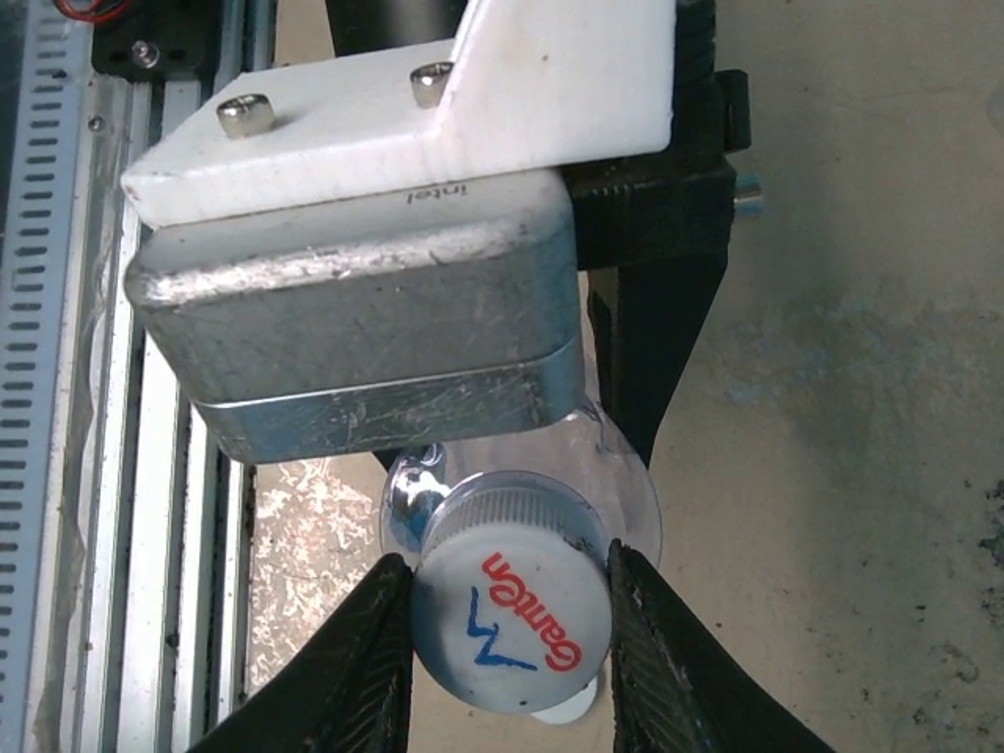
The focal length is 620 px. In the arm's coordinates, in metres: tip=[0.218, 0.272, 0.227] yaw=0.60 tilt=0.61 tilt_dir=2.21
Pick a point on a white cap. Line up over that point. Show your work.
White cap: pixel (510, 600)
Spot straight below the gripper: (511, 582)
Offset right in the picture ≈ 0.000 m
Offset up in the picture ≈ -0.001 m
Picture right, in the arm's axes = (cos(yaw), sin(yaw)) = (cos(0.60), sin(0.60)) = (0.825, 0.565)
Picture up, in the arm's axes = (-sin(yaw), cos(yaw)) = (-0.565, 0.825)
Move = offset right × picture right + offset up × picture up = 0.000 × (0.825, 0.565) + (-0.001) × (-0.565, 0.825) = (0.001, -0.001) m
Goal = tip + move = (0.218, 0.272) + (0.001, -0.001) = (0.219, 0.271) m
Length of the move = √(0.001² + (-0.001)²) = 0.001 m
Lined up to begin with (within 0.02 m)? 0.001 < 0.02, so yes
